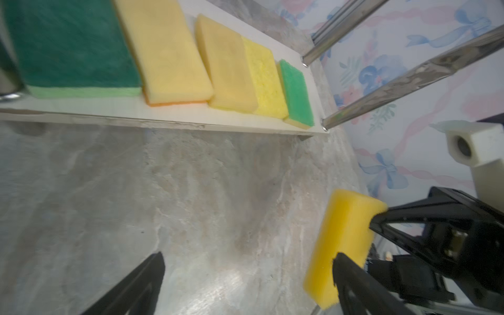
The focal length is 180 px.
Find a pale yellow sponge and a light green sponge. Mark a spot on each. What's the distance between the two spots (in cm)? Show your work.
Pale yellow sponge: at (176, 79), depth ≈ 18.0 cm
Light green sponge: at (300, 118), depth ≈ 31.7 cm
Offset across the image ≈ 16.8 cm
Depth offset = 31.7 − 18.0 = 13.7 cm
Distance = √(offset across the image² + depth offset²) = √(16.8² + 13.7²) = 21.7 cm
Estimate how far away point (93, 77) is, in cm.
13.7
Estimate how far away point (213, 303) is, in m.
0.23
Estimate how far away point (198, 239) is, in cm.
23.5
